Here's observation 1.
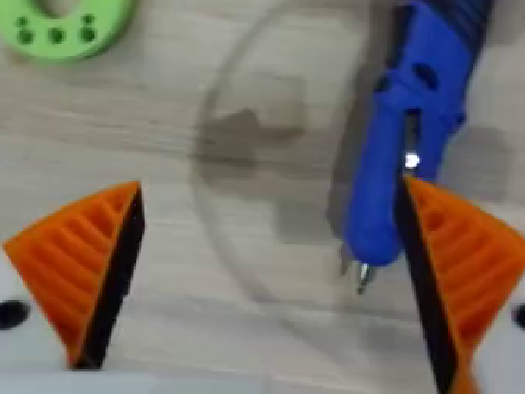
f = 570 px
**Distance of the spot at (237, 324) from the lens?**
about 39.6 cm

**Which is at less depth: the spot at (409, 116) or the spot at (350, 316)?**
the spot at (409, 116)

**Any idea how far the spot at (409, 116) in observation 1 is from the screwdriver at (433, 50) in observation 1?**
about 3.7 cm

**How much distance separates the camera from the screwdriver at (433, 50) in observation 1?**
about 30.7 cm

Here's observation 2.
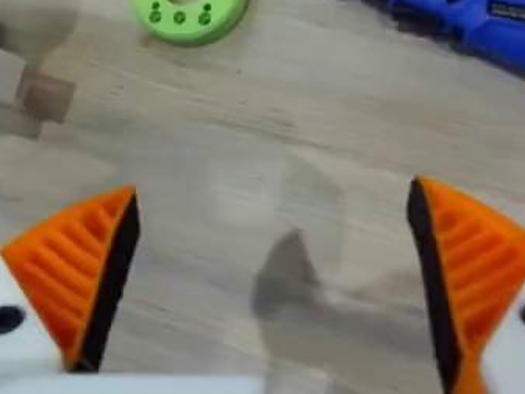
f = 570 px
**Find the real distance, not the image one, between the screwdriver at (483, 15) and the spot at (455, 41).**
about 3.2 cm

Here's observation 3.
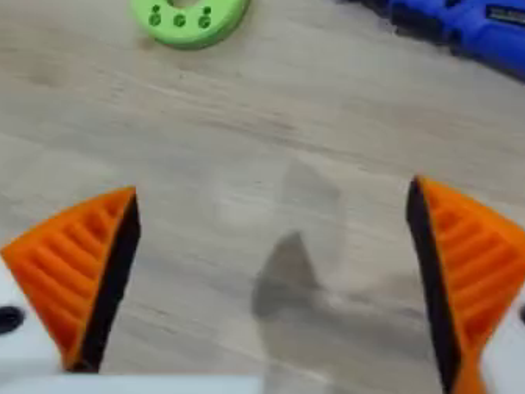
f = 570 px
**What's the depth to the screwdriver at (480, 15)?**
about 35.3 cm

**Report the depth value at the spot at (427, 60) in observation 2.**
about 39.7 cm

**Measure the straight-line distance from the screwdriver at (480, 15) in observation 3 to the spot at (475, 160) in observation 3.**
about 9.5 cm

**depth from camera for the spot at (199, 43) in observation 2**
about 42.4 cm

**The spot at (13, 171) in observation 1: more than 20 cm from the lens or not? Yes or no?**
yes

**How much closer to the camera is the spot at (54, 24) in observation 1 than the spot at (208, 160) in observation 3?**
8.6 cm

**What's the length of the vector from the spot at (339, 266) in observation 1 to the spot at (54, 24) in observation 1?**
about 23.5 cm

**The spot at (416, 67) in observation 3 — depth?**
about 39.9 cm

